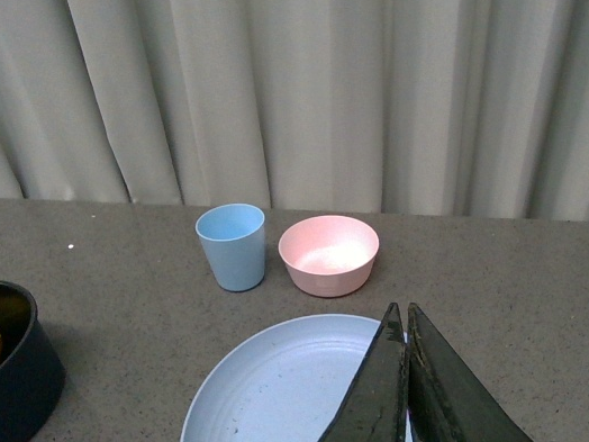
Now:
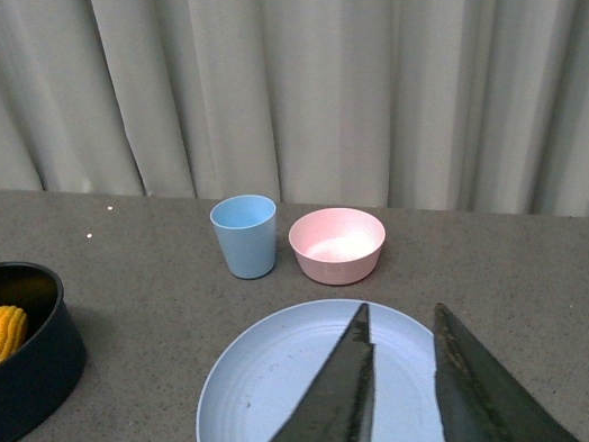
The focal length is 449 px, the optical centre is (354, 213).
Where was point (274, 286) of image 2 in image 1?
[264, 299]
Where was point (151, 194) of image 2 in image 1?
[136, 201]
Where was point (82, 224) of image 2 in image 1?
[63, 234]
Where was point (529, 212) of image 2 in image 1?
[527, 216]
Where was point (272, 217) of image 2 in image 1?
[260, 227]
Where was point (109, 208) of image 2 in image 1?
[92, 216]
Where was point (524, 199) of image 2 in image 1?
[522, 203]
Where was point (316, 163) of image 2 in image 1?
[307, 168]
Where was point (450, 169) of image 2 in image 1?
[445, 173]
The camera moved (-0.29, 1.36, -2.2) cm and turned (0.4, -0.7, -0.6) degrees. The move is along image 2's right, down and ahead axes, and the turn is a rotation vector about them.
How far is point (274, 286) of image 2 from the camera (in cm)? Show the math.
Same point in image 1: (264, 299)
Lens distortion: small
With the camera's turn undone = (264, 299) rotated by (-0.4, 0.7, 0.6) degrees = (269, 301)
Disparity in y = 301 - 286 = 15 px
Pixels from centre = 301 - 213 = 88 px
Depth = (focal length * move down - pixels from centre * move ahead) / disparity = (449 * 1.36 - 88 * (-2.2)) / 15 = (610.64 - (-193.6)) / 15 = 804.24 / 15 = 53.6 cm
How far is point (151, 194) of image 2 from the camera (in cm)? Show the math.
Same point in image 1: (136, 201)
Lens distortion: small
With the camera's turn undone = (136, 201) rotated by (-0.4, 0.7, 0.6) degrees = (143, 202)
Disparity in x = 143 - 151 = -8 px, too small to triangulate
Depth: about 73.8 cm
